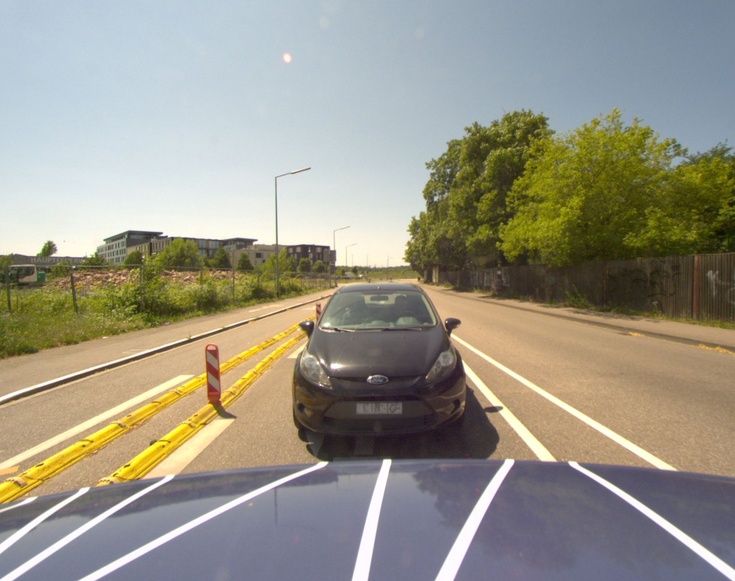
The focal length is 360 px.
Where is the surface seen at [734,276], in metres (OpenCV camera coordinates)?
(9.98, -0.39, 9.24)

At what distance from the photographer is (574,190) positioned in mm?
13776

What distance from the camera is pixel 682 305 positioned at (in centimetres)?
1081

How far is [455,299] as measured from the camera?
25.6 m

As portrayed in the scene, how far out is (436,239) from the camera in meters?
31.7

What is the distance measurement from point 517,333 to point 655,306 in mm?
5591

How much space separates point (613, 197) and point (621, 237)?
5.30ft

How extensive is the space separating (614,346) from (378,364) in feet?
26.1

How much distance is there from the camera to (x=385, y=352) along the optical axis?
3.45m

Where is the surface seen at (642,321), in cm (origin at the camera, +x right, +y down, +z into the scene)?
(923, 103, 1160)

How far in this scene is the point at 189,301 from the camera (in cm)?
1499

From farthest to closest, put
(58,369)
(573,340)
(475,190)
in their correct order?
(475,190) → (573,340) → (58,369)

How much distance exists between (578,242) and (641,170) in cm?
392

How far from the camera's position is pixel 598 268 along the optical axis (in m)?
14.8

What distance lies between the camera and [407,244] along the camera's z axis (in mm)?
61484

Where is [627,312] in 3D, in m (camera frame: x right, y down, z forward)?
(9.61, 0.82, 12.80)

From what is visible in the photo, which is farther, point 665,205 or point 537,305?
point 537,305

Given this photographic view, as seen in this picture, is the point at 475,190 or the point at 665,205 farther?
the point at 475,190

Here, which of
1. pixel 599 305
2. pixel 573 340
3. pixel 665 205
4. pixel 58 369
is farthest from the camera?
pixel 599 305

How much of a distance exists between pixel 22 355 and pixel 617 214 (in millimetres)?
18183

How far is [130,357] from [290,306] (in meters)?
12.7

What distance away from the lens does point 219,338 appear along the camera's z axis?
35.4 feet

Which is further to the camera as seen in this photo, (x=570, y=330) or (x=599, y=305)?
(x=599, y=305)
